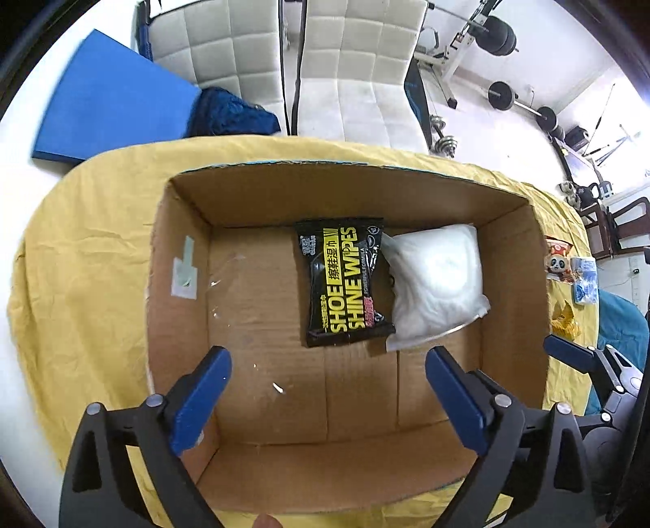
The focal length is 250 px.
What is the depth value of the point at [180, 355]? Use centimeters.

16.3 centimeters

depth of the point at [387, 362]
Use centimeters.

24.2 centimeters

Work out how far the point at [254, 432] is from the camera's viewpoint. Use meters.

0.213 meters

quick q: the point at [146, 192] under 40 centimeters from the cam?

yes

